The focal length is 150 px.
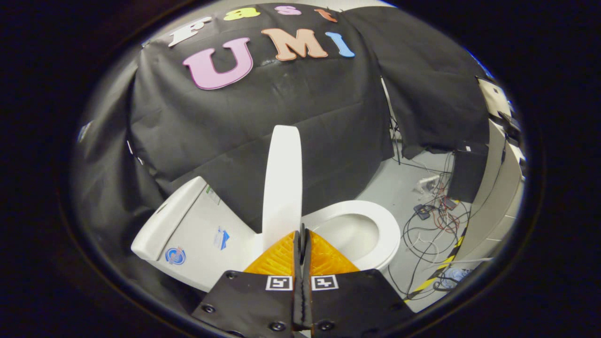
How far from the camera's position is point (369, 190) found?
43.27 inches

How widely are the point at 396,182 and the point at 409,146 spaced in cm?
49.1

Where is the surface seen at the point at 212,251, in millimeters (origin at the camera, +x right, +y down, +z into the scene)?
(-206, 196, 258)

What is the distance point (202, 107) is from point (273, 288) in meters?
0.676

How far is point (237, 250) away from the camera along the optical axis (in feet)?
1.140

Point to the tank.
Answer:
(188, 230)

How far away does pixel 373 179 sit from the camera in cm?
121.8

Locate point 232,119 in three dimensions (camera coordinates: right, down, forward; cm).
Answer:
(-28.8, -25.5, 53.5)

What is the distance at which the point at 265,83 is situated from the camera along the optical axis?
53.1 cm

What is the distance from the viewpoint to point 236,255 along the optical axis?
32.9 centimetres

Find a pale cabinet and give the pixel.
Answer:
[497,197]

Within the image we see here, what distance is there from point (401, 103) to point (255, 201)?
1.412 m

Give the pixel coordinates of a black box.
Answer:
[465,173]

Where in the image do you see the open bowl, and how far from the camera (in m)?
[350,232], 0.444 m

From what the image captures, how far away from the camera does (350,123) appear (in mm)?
784

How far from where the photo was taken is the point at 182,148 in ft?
1.548

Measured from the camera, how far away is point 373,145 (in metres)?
0.937

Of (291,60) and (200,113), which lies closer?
(200,113)

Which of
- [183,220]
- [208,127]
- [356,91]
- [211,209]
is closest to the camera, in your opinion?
[183,220]

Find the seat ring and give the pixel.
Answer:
(375,220)

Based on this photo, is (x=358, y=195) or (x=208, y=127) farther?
(x=358, y=195)

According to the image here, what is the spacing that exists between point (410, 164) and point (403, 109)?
0.598 meters
